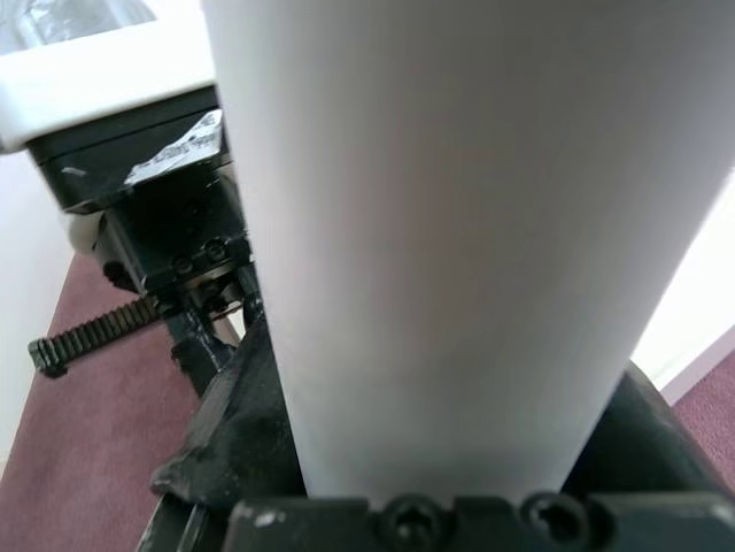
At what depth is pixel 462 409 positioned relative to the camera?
0.07m

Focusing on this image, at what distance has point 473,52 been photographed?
0.139 feet

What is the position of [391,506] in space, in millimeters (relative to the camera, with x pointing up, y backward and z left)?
(-29, -58, -3)

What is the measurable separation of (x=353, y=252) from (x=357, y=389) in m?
0.02

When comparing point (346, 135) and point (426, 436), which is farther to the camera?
point (426, 436)

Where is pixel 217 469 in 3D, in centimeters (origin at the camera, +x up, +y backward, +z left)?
(-2.8, -6.6, 2.2)

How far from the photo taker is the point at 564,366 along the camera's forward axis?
6.4 cm

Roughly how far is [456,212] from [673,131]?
0.02 m

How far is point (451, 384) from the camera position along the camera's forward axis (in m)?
0.06

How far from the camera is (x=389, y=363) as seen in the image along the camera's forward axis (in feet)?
0.21

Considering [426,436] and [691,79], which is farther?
[426,436]

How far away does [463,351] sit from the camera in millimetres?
61

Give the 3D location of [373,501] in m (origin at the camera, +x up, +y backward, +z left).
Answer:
(-0.036, -0.073, -0.001)

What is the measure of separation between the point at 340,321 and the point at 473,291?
1.8 cm

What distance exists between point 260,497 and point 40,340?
93mm

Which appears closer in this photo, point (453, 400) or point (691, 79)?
point (691, 79)

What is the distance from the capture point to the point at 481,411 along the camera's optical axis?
0.07 meters

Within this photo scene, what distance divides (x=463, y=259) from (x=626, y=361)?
0.123ft

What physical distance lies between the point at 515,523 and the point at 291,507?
2.7 cm

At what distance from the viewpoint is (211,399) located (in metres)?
0.07

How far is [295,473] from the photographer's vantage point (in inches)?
2.67
